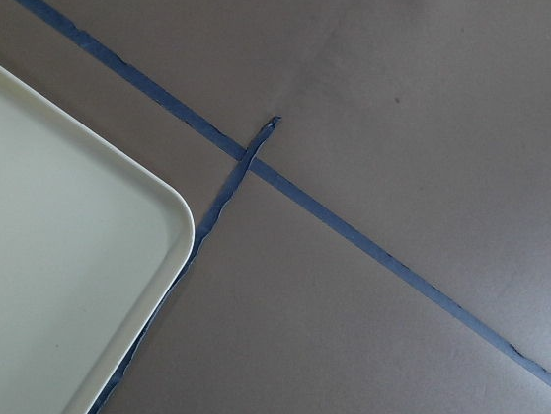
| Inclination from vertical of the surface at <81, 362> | 89 deg |
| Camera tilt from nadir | 24 deg |
